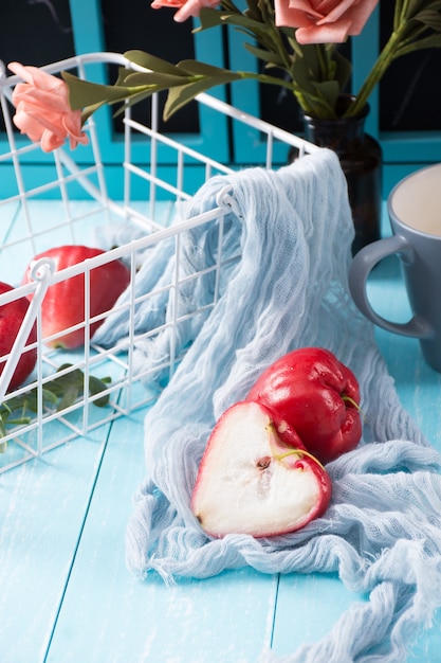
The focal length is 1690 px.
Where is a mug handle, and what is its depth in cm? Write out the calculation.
Position in the image: (362, 278)
Edges: (368, 245), (402, 335)
Span in the image = √((402 - 368)² + (335 - 245)²) = 96 px
Real span ≈ 6.0 cm
Distance = focal length × real span / span in the image = 1690 × 6.0 / 96 = 105.6 cm
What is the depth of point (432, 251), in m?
1.029
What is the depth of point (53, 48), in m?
1.267
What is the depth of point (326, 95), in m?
1.112
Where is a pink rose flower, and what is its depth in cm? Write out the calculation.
Position in the image: (44, 109)
Edges: (14, 63), (71, 148)
Span in the image = √((71 - 14)² + (148 - 63)²) = 102 px
Real span ≈ 6.2 cm
Distance = focal length × real span / span in the image = 1690 × 6.2 / 102 = 102.7 cm
